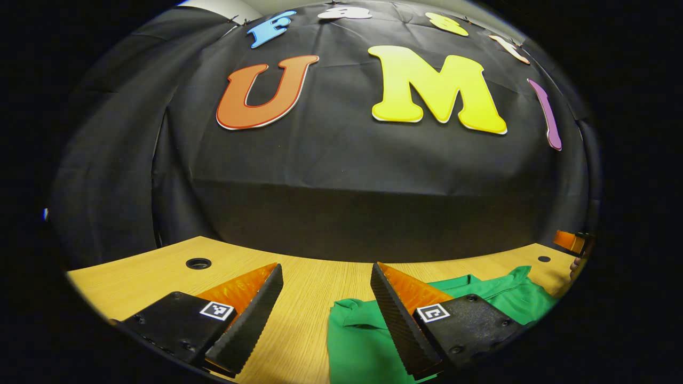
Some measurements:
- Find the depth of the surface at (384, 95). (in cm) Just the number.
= 29.3
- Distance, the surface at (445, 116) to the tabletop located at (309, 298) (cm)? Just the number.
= 45.7
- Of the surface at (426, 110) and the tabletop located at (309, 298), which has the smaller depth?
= tabletop located at (309, 298)
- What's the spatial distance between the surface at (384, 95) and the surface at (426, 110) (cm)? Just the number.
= 9.4
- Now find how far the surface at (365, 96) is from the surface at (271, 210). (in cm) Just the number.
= 32.5
